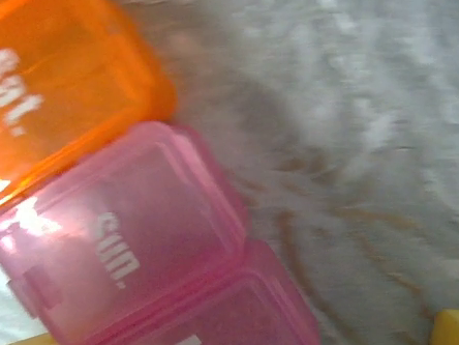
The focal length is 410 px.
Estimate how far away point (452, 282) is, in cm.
9.2
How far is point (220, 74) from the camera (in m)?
0.09
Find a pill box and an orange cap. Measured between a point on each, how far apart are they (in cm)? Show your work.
Pill box: pixel (143, 225), depth ≈ 6.4 cm
Orange cap: pixel (53, 73), depth ≈ 6.4 cm
Offset in the image plane ≈ 2.8 cm
Depth offset = 6.4 - 6.4 = 0.0 cm
Total distance = √(offset in the image plane² + depth offset²) = √(2.8² + 0.0²) = 2.8 cm
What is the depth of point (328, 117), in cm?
8.7
